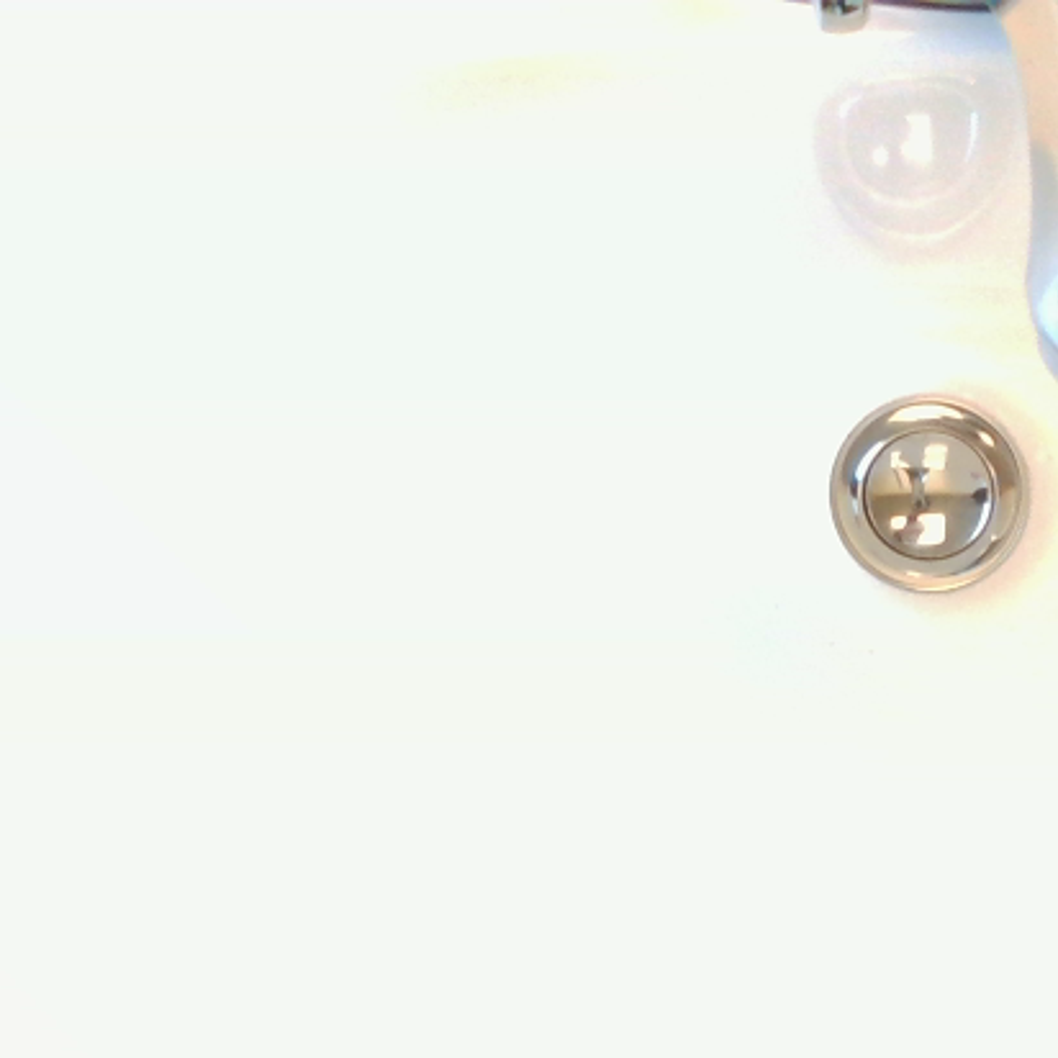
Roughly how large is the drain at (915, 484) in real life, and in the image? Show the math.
Physical size ≈ 6.4 cm
Opposite edges: (858, 427), (998, 567)
Size in pixels = √((998 - 858)² + (567 - 427)²) = 198 px
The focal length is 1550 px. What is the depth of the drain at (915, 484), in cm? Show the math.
Distance from the camera = focal length · physical size / size in pixels = 1550 · 6.4 / 198 = 50.1 cm
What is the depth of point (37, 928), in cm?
51.0
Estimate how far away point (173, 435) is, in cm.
52.2
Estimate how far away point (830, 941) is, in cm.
50.1
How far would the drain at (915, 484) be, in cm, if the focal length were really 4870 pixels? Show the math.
Distance from the camera = focal length · physical size / size in pixels = 4870 · 6.4 / 198 = 157.4 cm
